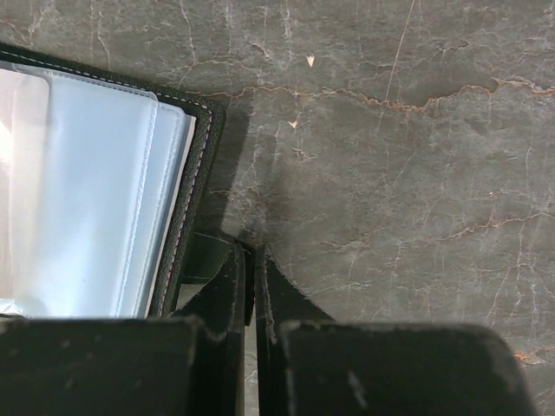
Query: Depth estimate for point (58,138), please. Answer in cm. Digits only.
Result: 12.0
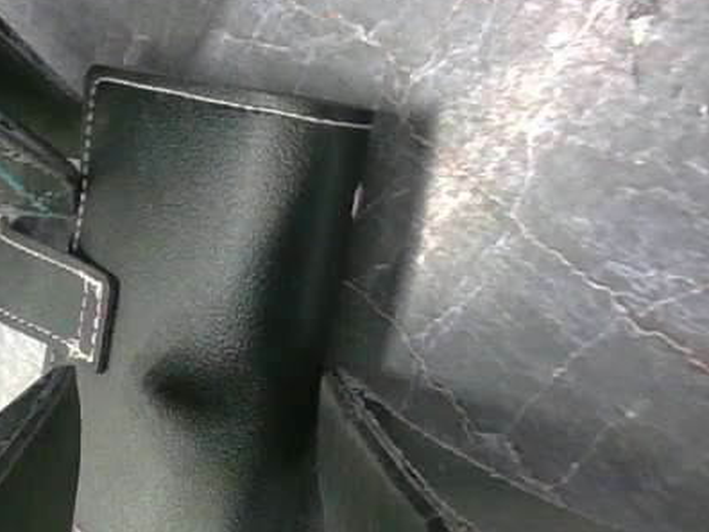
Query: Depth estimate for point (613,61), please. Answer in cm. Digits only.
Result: 12.1
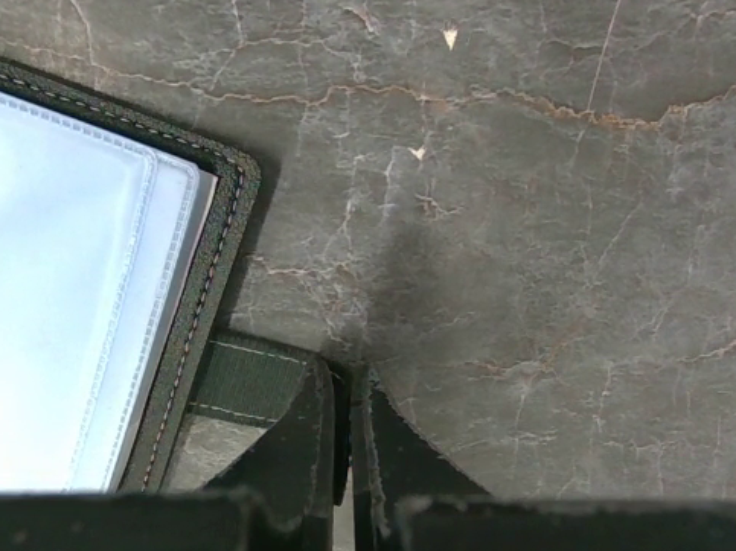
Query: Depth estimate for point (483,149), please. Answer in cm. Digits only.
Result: 14.4
